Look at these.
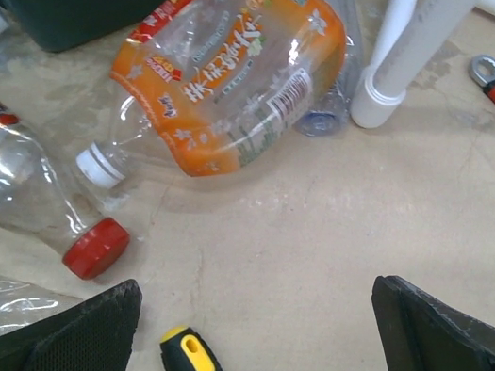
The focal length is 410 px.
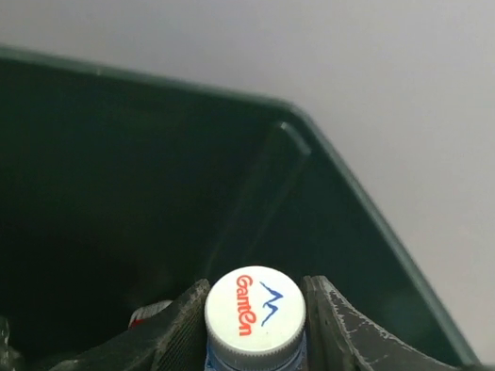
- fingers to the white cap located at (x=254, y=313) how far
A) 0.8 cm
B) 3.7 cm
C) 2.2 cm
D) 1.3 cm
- B) 3.7 cm
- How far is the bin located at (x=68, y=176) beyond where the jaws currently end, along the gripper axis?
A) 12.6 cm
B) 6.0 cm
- A) 12.6 cm
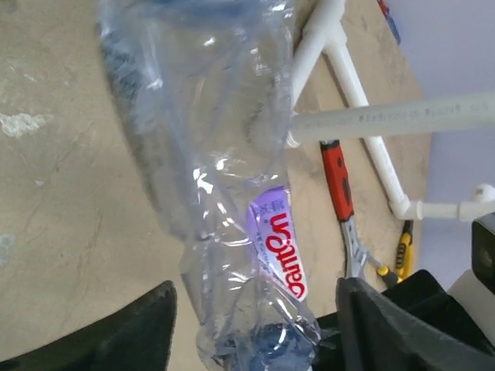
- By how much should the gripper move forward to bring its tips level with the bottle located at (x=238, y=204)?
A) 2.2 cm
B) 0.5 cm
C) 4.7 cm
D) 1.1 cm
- A) 2.2 cm
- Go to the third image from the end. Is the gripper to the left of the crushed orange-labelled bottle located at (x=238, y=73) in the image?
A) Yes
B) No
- B) No
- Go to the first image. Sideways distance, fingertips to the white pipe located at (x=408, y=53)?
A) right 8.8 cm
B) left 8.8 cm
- A) right 8.8 cm
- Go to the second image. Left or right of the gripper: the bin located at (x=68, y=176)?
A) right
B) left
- B) left
